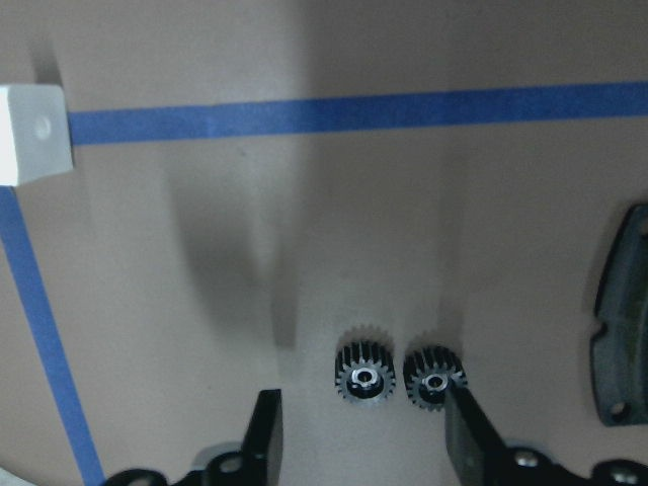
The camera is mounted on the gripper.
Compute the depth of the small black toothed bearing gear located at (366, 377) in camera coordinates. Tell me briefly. About 0.172 meters from the camera.
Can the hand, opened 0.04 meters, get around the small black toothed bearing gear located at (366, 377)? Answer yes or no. yes
